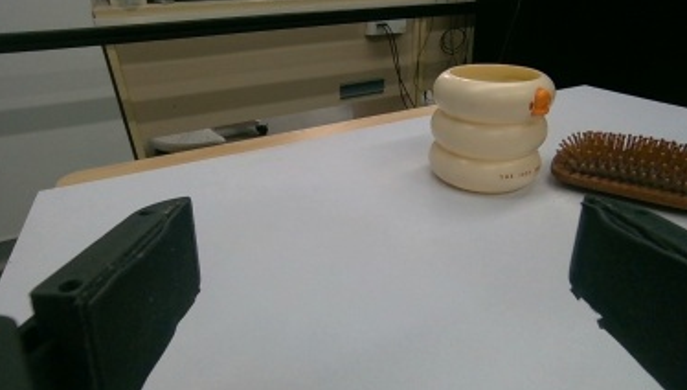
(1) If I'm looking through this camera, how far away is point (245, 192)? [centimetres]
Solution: 38.0
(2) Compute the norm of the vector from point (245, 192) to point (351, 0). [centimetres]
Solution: 134.0
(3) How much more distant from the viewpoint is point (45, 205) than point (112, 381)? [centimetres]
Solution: 30.6
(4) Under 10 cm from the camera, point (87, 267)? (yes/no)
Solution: Yes
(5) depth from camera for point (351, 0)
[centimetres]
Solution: 149.5
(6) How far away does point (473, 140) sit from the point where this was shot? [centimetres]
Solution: 33.9
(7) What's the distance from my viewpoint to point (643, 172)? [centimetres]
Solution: 33.7
